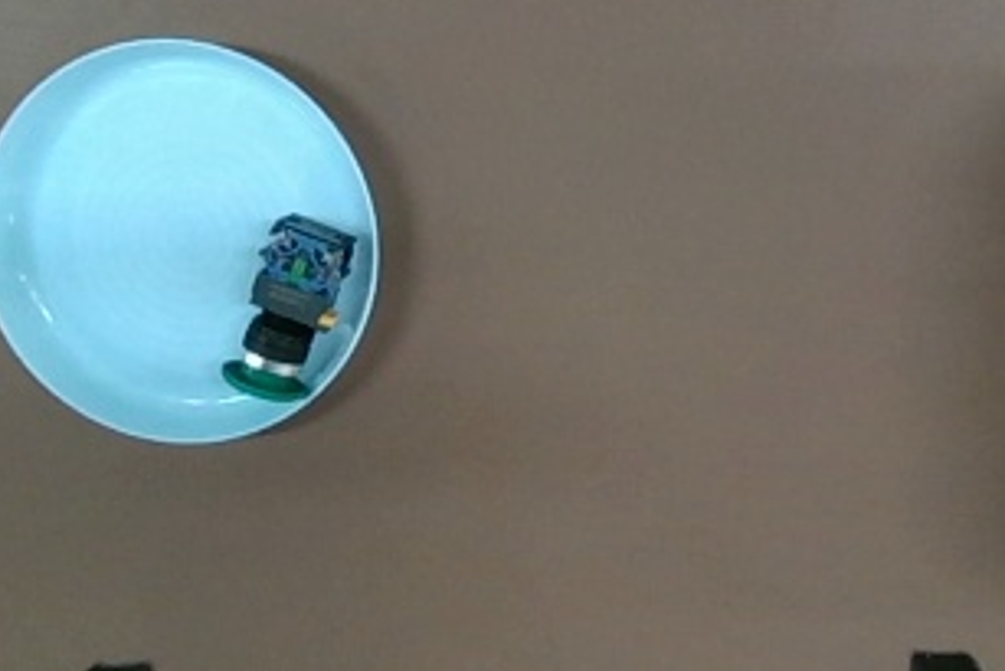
the blue plate z-depth: 22.9 inches.
object width the blue plate: 7.4 inches.
